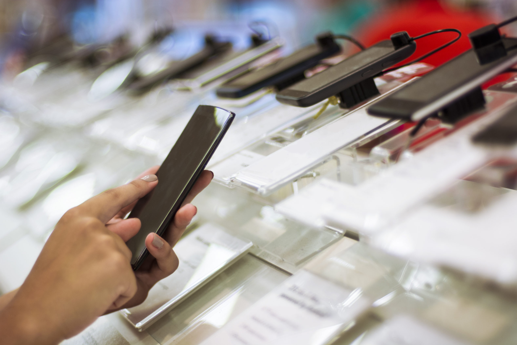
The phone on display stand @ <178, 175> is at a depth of 48.8 centimetres.
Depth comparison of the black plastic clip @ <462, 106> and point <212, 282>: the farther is point <212, 282>.
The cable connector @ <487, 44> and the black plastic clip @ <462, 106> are 5.3 centimetres apart.
